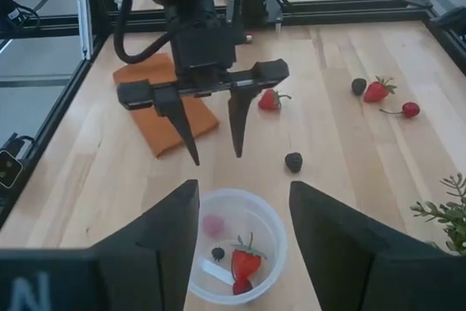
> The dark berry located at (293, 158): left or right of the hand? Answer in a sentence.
From the hand's current position, the dark berry located at (293, 158) is to the right.
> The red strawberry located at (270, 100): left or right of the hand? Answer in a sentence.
From the hand's current position, the red strawberry located at (270, 100) is to the right.
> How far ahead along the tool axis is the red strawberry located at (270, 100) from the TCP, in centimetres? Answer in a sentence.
The forward distance from the fingertips along the approach axis to the red strawberry located at (270, 100) is 37.0 centimetres.
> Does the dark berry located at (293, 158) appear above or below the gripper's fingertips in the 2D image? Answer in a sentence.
The dark berry located at (293, 158) appears above the gripper's fingertips in the 2D image.
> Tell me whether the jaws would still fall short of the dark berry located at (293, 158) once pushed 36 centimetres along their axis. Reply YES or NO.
NO
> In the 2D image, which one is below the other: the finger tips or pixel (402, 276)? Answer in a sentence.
Pixel (402, 276) appears below the finger tips in the 2D image.
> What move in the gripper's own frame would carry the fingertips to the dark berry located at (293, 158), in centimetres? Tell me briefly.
Move 9.3 centimetres right, 8.7 centimetres down and 26.5 centimetres forward.
